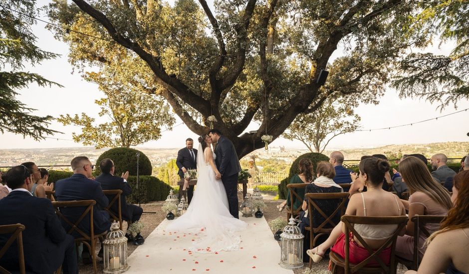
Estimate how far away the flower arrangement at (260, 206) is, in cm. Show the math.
Opposite edges: (253, 205), (266, 205)
Physical size ≈ 30.4 cm
Apparent size = 266 - 253 = 13 px
Focal length ≈ 340 px
Distance = focal length * physical size / apparent size = 340 * 30.4 / 13 = 795.1 cm
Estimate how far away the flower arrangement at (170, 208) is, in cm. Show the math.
Opposite edges: (161, 208), (177, 208)
Physical size ≈ 35.3 cm
Apparent size = 177 - 161 = 16 px
Distance = focal length * physical size / apparent size = 340 * 35.3 / 16 = 750.1 cm
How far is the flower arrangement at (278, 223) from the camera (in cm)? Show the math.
Opposite edges: (270, 227), (286, 220)
Physical size ≈ 30.2 cm
Apparent size = sqrt((286 - 270)^2 + (227 - 220)^2) = 17 px
Distance = focal length * physical size / apparent size = 340 * 30.2 / 17 = 604.0 cm
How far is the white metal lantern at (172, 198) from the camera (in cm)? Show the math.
Opposite edges: (171, 189), (171, 204)
Physical size ≈ 35.3 cm
Apparent size = 204 - 189 = 15 px
Distance = focal length * physical size / apparent size = 340 * 35.3 / 15 = 800.1 cm
